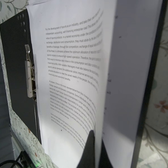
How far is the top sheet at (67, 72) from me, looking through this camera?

approximately 14.6 centimetres

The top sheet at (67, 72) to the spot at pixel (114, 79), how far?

approximately 7.5 centimetres

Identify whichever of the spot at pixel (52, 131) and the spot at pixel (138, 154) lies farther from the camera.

the spot at pixel (52, 131)

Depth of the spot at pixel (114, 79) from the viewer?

approximately 9.6 centimetres

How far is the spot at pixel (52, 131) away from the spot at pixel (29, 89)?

approximately 9.6 centimetres

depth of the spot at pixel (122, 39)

approximately 8.4 centimetres

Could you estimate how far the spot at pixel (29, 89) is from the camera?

approximately 20.6 centimetres

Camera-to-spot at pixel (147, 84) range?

approximately 7.8 centimetres

